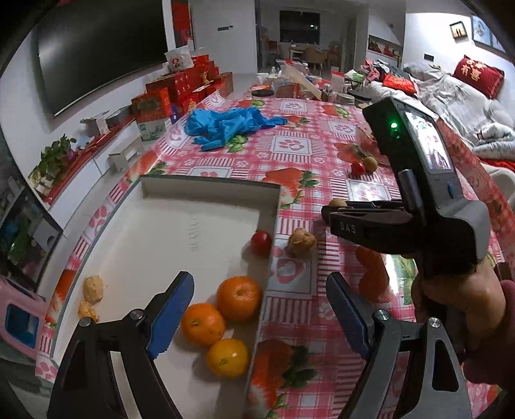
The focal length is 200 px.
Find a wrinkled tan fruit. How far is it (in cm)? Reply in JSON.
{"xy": [301, 242], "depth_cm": 19.3}
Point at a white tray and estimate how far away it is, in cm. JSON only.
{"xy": [180, 226], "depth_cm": 23.2}
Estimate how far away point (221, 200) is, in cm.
25.6
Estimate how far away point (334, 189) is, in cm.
27.4
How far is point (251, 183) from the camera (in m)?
0.237
